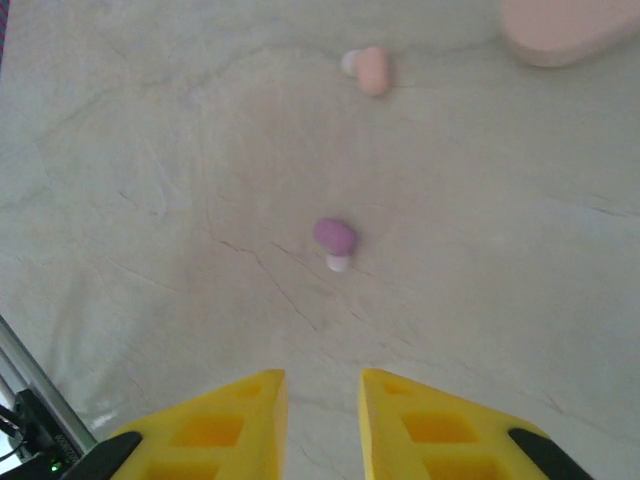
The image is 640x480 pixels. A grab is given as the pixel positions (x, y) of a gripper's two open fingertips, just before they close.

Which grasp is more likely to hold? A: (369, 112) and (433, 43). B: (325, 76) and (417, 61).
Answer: B

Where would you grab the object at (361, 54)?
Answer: [[345, 103], [401, 32]]

